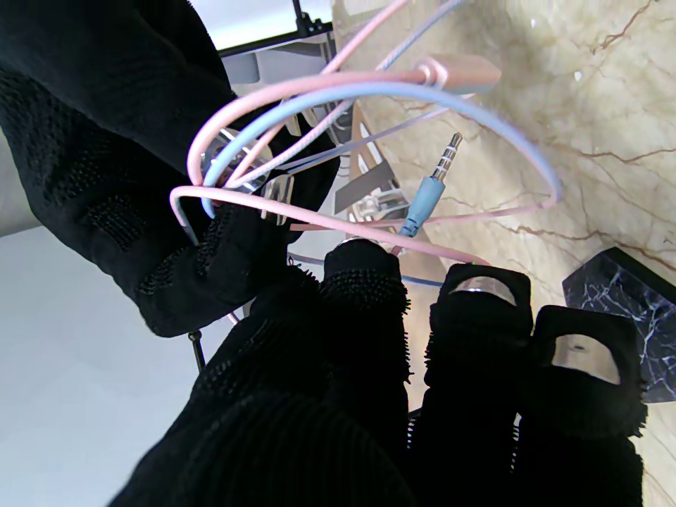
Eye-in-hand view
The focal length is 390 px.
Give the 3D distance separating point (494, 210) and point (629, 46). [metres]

0.190 metres.

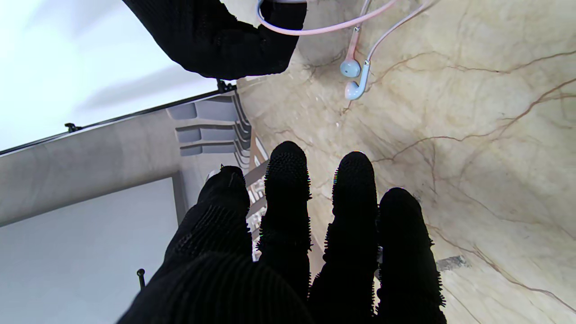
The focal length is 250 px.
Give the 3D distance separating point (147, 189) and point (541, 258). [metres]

0.822 metres.

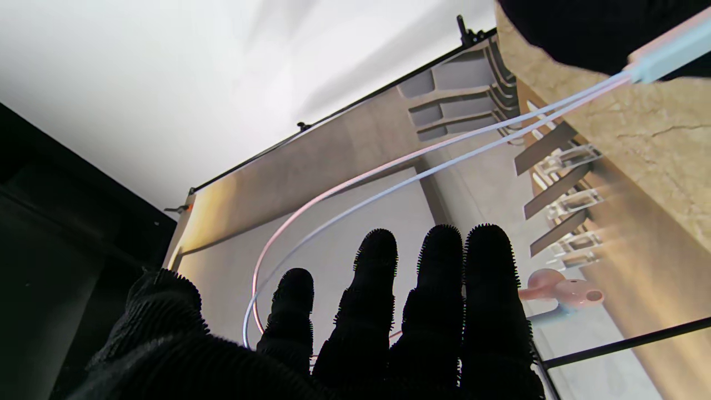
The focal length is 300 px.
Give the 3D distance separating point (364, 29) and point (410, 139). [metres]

0.829 metres.

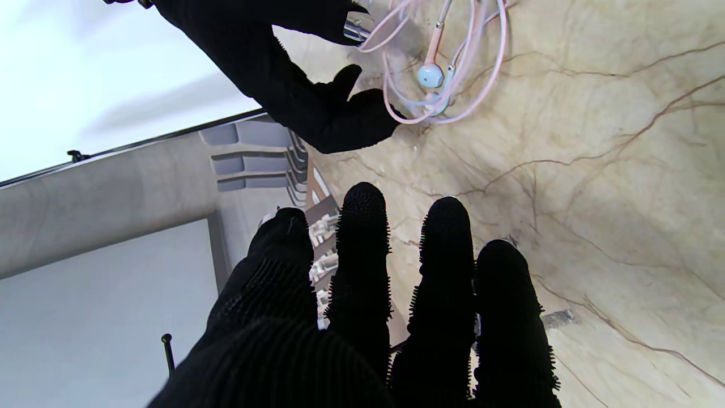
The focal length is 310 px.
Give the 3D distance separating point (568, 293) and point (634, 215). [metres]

0.065 metres.

